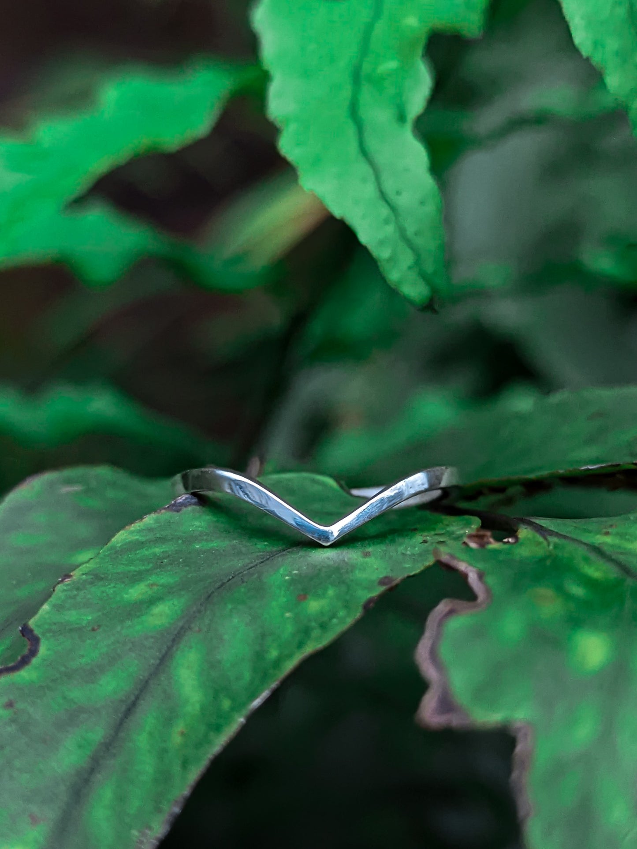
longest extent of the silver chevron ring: 19 mm
